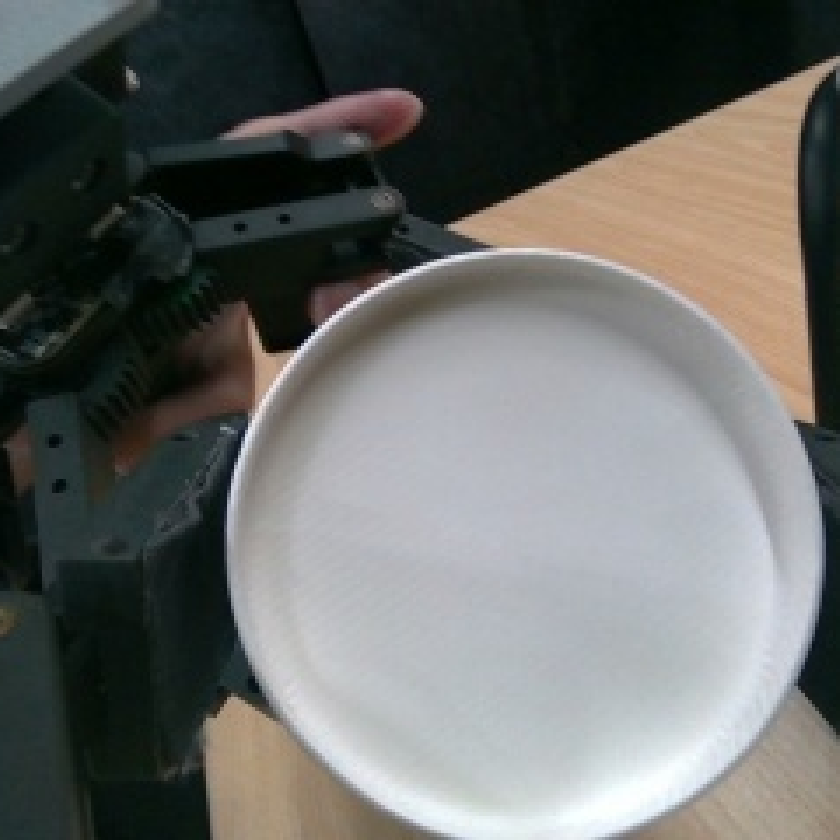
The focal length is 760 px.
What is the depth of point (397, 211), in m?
0.172
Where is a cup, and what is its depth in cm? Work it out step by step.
Location: (526, 540)
Edges: (229, 544), (820, 544)
Apparent size = 820 - 229 = 591 px
Physical size ≈ 5.6 cm
Depth = focal length · physical size / apparent size = 760 · 5.6 / 591 = 7.2 cm
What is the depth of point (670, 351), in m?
0.078
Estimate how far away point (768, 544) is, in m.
0.074
